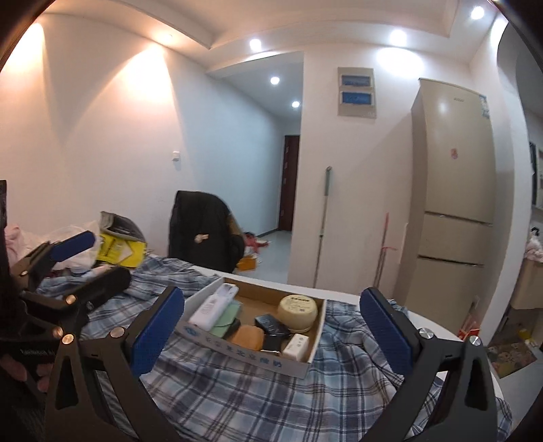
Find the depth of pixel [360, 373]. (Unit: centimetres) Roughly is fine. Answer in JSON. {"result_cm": 24}
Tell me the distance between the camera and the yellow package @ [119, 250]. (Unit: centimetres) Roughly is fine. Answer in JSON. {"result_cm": 56}
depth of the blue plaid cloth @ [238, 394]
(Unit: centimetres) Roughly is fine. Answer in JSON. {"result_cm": 20}
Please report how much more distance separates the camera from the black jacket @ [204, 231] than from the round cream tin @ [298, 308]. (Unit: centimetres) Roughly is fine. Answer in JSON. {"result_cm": 121}
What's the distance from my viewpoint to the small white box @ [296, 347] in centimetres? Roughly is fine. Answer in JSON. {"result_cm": 26}
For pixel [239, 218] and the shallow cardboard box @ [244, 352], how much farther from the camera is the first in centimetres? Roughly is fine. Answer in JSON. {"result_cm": 309}
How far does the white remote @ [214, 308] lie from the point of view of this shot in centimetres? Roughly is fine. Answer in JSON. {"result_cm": 33}
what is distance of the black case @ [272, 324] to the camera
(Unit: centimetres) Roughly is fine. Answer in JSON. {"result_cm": 35}
